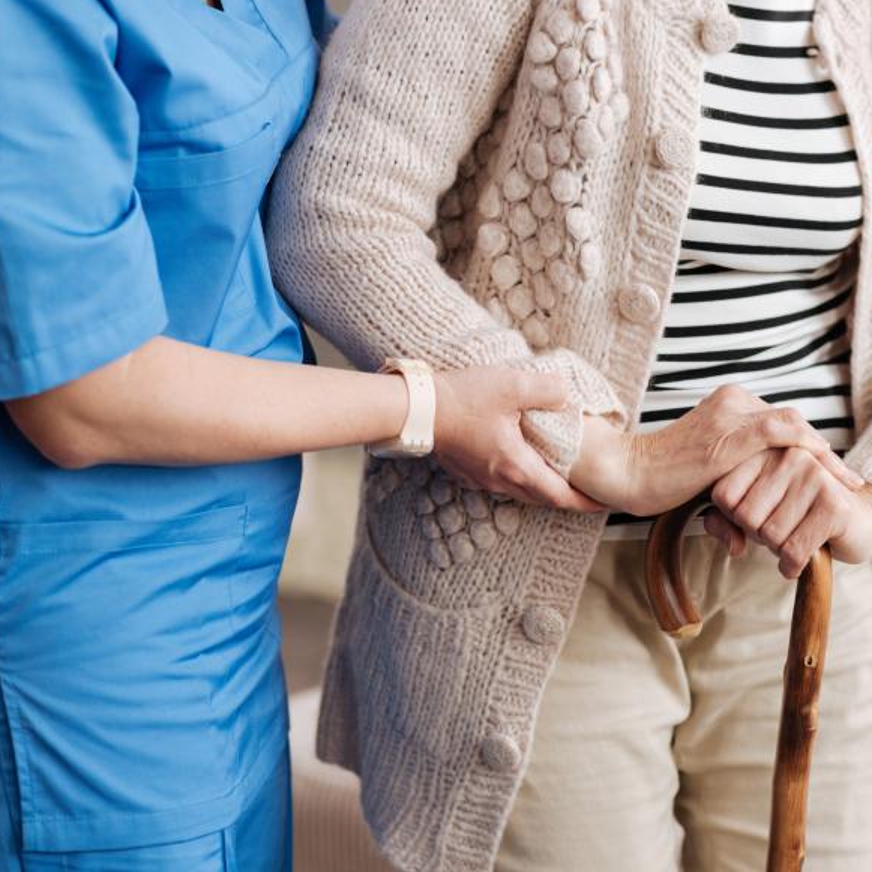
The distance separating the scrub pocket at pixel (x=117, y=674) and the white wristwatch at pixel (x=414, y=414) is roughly 23.6 cm.
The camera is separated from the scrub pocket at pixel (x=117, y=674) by 134.6 cm.
